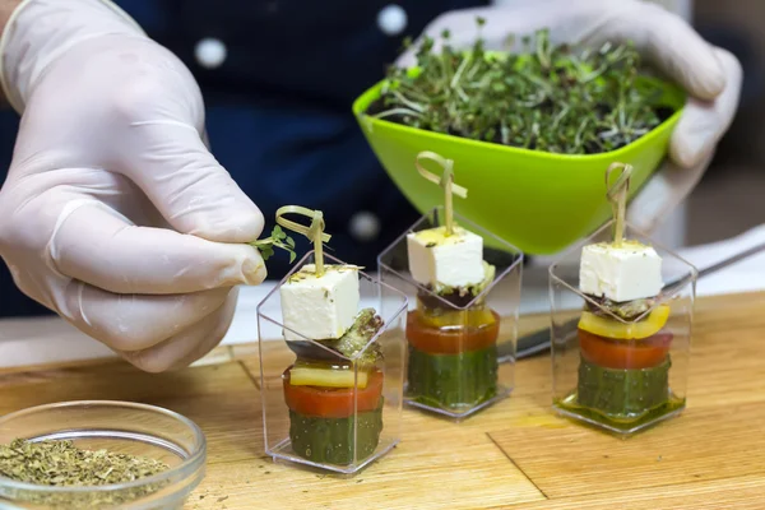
Distance of the square plastic cup seen at (337, 407) relative to pixel (191, 380)? No need to be exact. That's roughly 0.10 m.
In the actual world, the cucumber slice seen at (335, 436) is how far from the yellow pepper slice seen at (626, 328)? No need to be exact. 0.12 m or so.
What is the depth value of the cucumber slice seen at (335, 436)? No need to be exact. Somewhere near 0.56 m.
Compute the depth of the yellow pepper slice seen at (626, 328) in camera coordinates. No need to be exact. Somewhere near 0.58 m.
What's nearer the camera in this picture, the tomato slice seen at (333, 398) or pixel (403, 134)? The tomato slice seen at (333, 398) is the nearer one.
